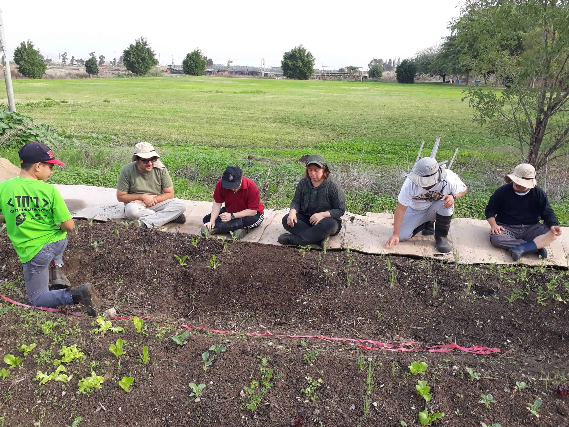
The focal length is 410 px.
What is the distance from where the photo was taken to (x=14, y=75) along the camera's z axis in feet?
127

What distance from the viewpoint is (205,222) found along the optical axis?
501 cm

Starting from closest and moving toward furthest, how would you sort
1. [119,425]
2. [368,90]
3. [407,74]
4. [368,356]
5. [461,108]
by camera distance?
[119,425], [368,356], [461,108], [368,90], [407,74]

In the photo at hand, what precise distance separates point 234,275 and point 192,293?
40cm

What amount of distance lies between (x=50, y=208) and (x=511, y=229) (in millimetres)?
4475

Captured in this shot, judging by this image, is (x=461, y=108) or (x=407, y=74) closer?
(x=461, y=108)

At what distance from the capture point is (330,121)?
14.0 m

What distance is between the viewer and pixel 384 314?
133 inches

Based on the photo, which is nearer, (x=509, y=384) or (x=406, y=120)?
(x=509, y=384)

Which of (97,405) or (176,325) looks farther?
(176,325)

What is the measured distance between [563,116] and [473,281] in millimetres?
4671

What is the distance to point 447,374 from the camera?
250cm

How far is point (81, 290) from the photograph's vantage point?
3157 mm

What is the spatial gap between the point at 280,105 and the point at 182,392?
18140 millimetres

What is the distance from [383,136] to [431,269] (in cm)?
808

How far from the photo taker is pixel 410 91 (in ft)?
107

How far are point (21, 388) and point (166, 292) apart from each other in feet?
4.64

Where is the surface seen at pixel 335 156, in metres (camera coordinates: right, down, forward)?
(1.10, -1.21, 8.82)

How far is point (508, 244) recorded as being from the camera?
433 centimetres

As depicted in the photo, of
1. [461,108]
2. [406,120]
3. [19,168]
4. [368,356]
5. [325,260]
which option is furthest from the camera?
[461,108]

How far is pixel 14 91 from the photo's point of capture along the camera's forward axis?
24195mm

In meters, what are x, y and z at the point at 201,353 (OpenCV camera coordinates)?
(-0.54, 0.91, 2.70)

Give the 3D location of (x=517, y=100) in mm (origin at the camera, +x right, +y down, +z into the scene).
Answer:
(3917, -1903, 6878)
